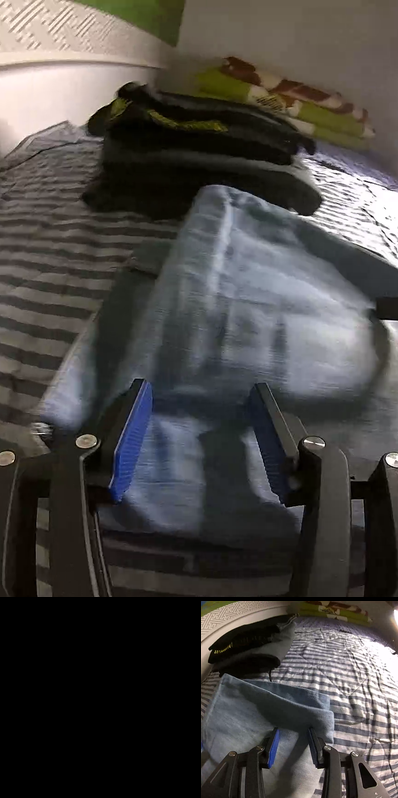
Camera distance of the striped bedspread at (x=361, y=664)? Give it in centimeters.
20.5 cm

How far into the scene is the spot at pixel (x=343, y=706), counting from the camera? Give it in centimeters.
14.8 cm

From where this photo was taken, how far away is the spot at pixel (x=336, y=754)? Give it in centimeters.
6.6 cm

